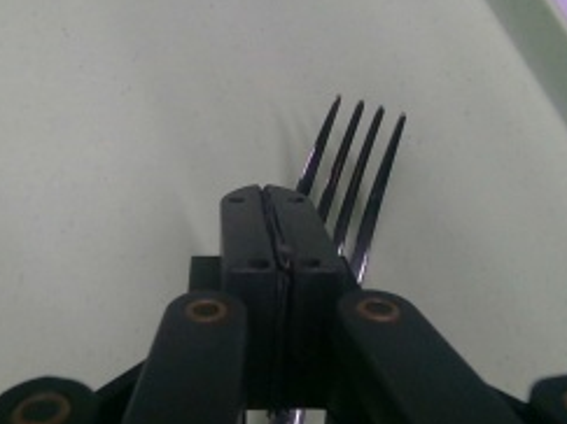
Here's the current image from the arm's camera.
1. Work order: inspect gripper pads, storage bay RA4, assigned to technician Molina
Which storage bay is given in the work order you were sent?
Bay RA4
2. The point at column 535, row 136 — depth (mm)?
160 mm, roughly.
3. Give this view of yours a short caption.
Robot gripper over a fork
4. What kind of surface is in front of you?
It's a plain, off-white surface.
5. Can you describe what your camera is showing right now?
My black two-fingered gripper is closed over a metal fork, whose four tines stick out past the fingertips against a pale surface.
